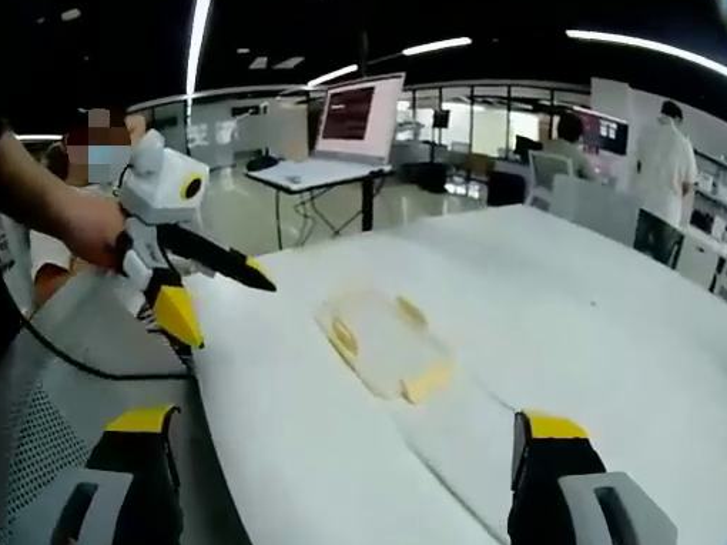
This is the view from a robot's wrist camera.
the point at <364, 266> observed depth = 55.5 centimetres.
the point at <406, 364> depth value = 32.7 centimetres.
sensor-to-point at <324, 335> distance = 37.2 centimetres.
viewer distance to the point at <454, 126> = 488.3 centimetres.
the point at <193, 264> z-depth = 28.5 centimetres.
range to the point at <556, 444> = 6.9 centimetres.
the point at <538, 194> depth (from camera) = 188.9 centimetres.
